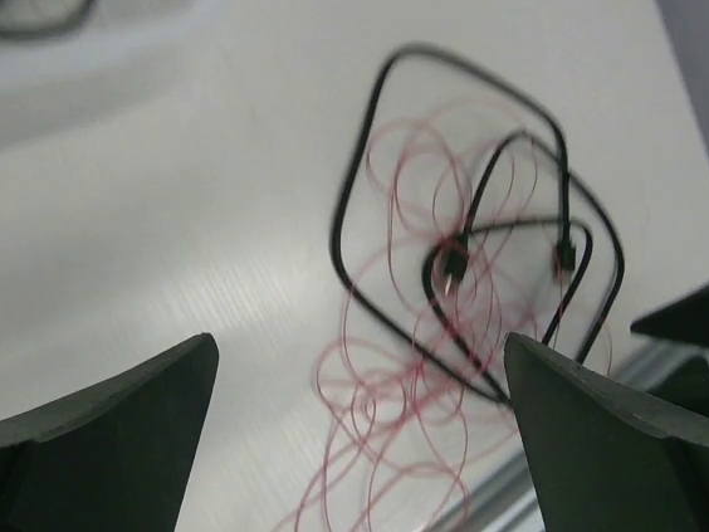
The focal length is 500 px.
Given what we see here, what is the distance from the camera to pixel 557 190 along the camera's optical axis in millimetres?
471

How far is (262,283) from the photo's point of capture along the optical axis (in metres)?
0.345

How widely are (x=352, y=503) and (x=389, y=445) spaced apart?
50 millimetres

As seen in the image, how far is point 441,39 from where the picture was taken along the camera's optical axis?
0.431 meters

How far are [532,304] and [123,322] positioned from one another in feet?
1.098

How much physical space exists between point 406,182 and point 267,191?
0.115 meters

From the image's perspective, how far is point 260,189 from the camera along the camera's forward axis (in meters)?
0.352

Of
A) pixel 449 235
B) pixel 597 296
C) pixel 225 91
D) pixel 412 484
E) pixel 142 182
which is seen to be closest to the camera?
pixel 142 182

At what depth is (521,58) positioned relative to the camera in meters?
0.468

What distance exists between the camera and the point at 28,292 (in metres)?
0.289

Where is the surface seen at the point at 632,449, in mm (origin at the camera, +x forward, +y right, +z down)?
(77, 45, 30)

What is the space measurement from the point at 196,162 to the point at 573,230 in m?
0.350

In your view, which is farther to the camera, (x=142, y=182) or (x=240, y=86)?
(x=240, y=86)

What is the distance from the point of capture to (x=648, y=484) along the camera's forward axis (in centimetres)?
7.2

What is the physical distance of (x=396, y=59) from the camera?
0.408 metres

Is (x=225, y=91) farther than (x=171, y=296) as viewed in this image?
Yes

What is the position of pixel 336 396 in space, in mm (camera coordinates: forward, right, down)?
(359, -13, 96)

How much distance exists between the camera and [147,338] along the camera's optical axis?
312mm

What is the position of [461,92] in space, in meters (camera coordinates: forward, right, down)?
(0.434, 0.094, -0.151)

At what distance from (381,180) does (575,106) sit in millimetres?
240

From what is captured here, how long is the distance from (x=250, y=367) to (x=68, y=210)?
150 millimetres

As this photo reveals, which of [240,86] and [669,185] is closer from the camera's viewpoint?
[240,86]

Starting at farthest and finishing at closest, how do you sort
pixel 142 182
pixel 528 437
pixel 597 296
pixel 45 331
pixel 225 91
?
pixel 597 296
pixel 225 91
pixel 142 182
pixel 45 331
pixel 528 437
